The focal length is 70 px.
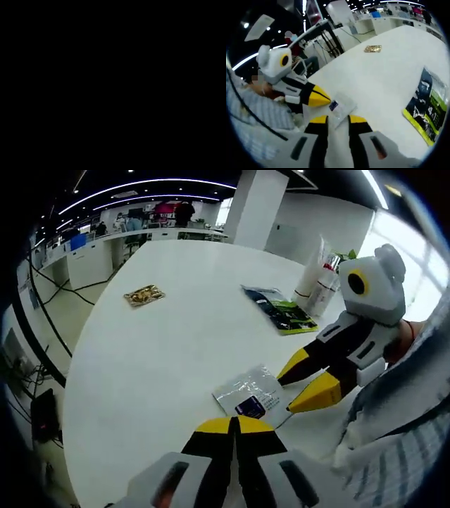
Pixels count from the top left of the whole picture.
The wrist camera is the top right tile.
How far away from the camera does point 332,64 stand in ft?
0.94

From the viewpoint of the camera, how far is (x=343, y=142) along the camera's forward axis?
96 mm

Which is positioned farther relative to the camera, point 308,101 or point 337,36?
point 337,36

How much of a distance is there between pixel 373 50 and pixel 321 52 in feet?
4.62

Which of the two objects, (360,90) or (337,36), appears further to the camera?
(337,36)

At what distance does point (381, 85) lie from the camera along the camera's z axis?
0.14 m

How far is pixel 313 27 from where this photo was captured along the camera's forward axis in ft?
0.89

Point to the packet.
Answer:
(428, 105)

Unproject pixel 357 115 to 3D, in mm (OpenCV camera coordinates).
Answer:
(35, 58, 121)

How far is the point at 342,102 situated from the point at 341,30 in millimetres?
1881

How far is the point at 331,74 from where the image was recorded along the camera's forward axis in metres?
0.24

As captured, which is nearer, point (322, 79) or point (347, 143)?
point (347, 143)

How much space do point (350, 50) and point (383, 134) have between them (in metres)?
0.32

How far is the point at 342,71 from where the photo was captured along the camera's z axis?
0.23 meters

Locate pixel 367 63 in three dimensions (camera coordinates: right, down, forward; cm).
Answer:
(8.4, -5.9, 20.1)

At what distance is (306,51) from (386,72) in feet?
5.38

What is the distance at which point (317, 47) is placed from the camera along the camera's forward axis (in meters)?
1.35

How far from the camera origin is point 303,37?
0.29 meters

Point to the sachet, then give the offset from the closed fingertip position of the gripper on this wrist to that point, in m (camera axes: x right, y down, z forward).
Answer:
(341, 106), offset (-0.005, -0.009, 0.018)
